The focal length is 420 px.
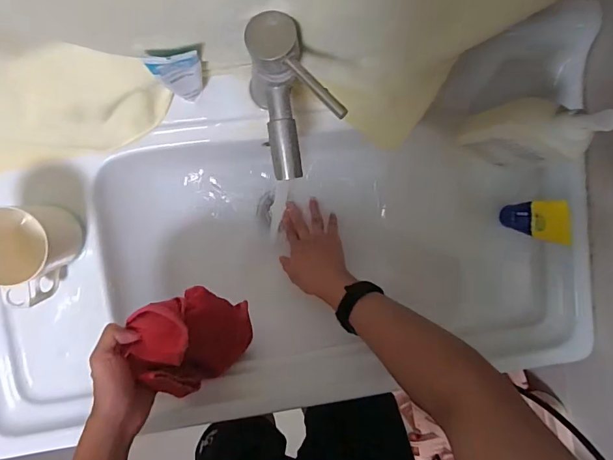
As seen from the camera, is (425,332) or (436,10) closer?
(436,10)

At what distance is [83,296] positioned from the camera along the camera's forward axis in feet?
1.758

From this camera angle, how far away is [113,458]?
1.298 ft

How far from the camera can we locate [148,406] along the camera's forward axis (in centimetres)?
44.9

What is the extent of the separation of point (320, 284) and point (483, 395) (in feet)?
0.876

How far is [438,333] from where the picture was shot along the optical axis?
1.377ft

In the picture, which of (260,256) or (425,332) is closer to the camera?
(425,332)

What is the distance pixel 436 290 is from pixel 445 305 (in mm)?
24

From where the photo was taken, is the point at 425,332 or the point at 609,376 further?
the point at 609,376

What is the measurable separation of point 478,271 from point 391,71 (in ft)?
1.004

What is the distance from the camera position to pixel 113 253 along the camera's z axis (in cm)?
55.8

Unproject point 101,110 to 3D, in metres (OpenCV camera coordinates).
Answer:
(-0.235, -0.137, 0.484)

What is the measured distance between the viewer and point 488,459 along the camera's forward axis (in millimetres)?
310

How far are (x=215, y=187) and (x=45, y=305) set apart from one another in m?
0.277

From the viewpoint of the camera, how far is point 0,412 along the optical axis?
509mm

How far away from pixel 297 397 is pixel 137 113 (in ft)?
1.471

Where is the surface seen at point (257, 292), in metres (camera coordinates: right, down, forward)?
(-0.077, 0.100, 0.668)

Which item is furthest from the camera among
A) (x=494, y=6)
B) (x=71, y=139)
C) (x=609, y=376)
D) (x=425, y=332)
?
(x=609, y=376)

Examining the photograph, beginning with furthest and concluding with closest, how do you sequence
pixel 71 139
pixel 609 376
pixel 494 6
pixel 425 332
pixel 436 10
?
pixel 609 376
pixel 71 139
pixel 425 332
pixel 436 10
pixel 494 6

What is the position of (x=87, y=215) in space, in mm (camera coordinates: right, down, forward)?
(-275, -18, 529)

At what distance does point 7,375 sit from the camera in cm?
51.5

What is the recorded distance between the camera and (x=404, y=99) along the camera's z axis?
0.527 metres

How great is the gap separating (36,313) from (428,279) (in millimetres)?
514
